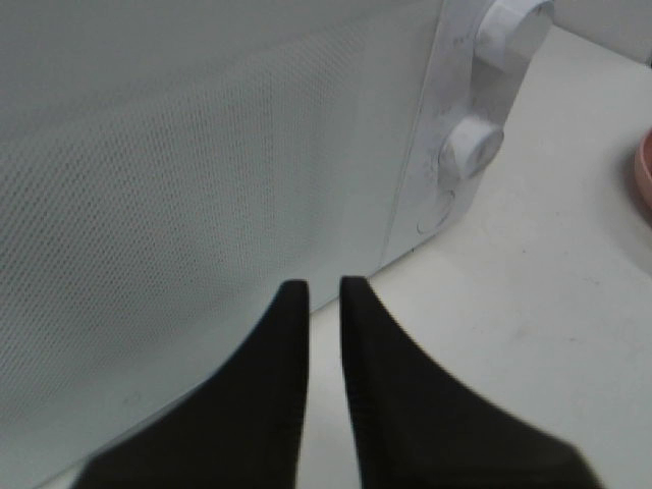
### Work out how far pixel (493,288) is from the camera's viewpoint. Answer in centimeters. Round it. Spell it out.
Thirty-six centimetres.

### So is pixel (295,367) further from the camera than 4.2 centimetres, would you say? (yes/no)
Yes.

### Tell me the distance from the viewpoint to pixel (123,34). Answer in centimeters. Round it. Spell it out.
Thirteen centimetres.

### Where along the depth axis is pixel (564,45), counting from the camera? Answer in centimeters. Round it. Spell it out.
Sixty-two centimetres.

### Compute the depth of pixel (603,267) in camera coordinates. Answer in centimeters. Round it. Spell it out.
Thirty-eight centimetres.

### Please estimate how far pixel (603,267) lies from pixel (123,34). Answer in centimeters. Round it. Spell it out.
Thirty-seven centimetres.

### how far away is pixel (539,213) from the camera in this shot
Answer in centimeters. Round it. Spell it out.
Forty-one centimetres.

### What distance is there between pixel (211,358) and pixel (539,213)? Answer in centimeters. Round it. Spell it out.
Twenty-nine centimetres.

